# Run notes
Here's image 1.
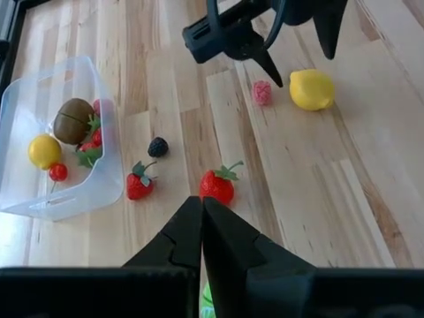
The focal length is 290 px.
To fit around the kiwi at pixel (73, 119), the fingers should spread 4.8 centimetres.
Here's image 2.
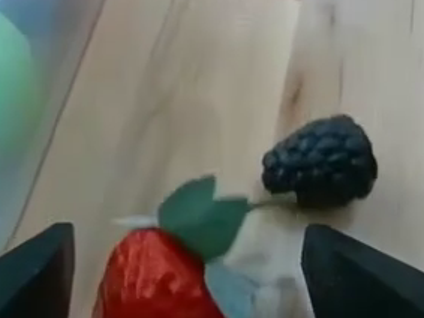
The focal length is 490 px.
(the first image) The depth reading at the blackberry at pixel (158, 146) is 34.9 centimetres.
